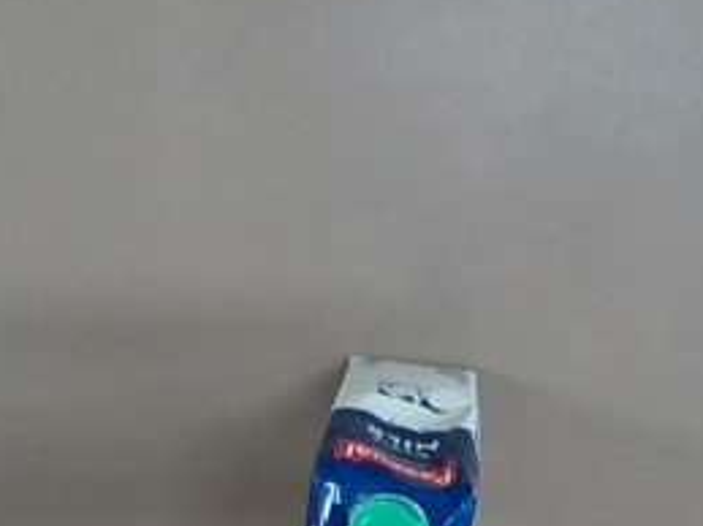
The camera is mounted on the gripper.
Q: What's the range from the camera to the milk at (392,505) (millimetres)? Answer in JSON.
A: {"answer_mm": 431}
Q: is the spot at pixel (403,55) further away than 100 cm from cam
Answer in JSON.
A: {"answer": false}
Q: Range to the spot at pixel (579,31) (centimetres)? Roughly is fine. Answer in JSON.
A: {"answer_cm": 59}
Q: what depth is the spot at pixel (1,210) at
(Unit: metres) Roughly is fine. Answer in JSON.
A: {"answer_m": 0.62}
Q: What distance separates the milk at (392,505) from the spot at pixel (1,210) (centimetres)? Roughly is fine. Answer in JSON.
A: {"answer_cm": 32}
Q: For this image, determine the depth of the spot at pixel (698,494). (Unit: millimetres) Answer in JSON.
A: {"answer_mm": 614}
